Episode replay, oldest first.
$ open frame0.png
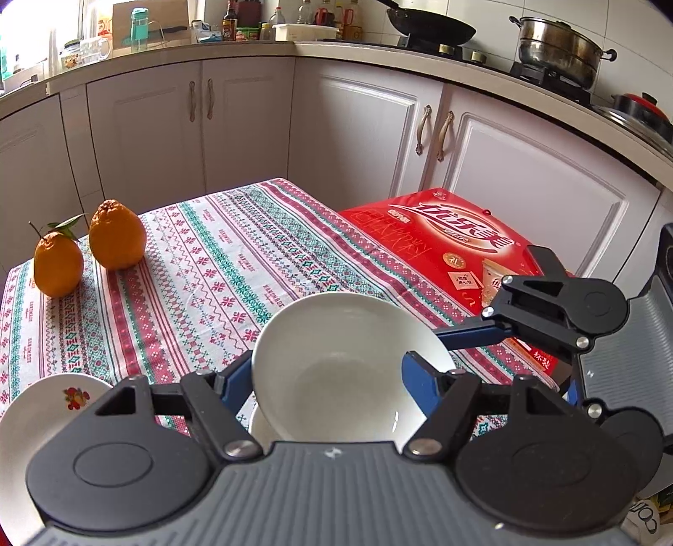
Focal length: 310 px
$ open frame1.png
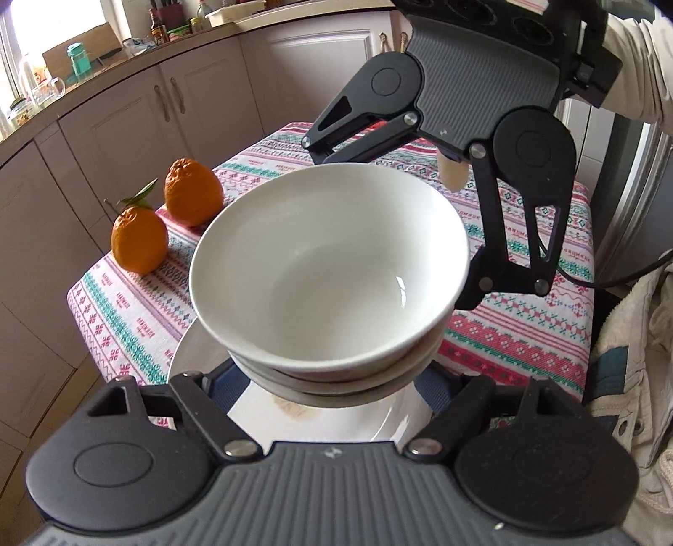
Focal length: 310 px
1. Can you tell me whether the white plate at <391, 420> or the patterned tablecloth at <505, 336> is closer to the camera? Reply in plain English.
Of the white plate at <391, 420> and the patterned tablecloth at <505, 336>, the camera is closer to the white plate.
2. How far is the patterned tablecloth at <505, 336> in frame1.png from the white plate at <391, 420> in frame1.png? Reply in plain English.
The vector from the patterned tablecloth at <505, 336> in frame1.png to the white plate at <391, 420> in frame1.png has a length of 5 in.
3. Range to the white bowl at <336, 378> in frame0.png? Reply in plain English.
By my estimate, the white bowl at <336, 378> in frame0.png is 7 in from the camera.
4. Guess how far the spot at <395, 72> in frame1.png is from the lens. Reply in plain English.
The camera sees the spot at <395, 72> in frame1.png at a depth of 6 in.
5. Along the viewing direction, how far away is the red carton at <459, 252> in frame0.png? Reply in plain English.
By my estimate, the red carton at <459, 252> in frame0.png is 19 in from the camera.
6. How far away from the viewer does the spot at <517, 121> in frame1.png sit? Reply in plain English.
The estimated depth of the spot at <517, 121> in frame1.png from the camera is 4 in.
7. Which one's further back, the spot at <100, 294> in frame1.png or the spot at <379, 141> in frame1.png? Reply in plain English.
Of the spot at <100, 294> in frame1.png and the spot at <379, 141> in frame1.png, the more remote from the camera is the spot at <100, 294> in frame1.png.
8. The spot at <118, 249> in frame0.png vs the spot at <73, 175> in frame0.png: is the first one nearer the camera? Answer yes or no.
Yes.
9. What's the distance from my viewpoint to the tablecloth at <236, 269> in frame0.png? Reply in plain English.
Looking through the camera, the tablecloth at <236, 269> in frame0.png is about 15 in away.
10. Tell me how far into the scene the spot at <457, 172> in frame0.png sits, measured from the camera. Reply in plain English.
The depth of the spot at <457, 172> in frame0.png is 29 in.
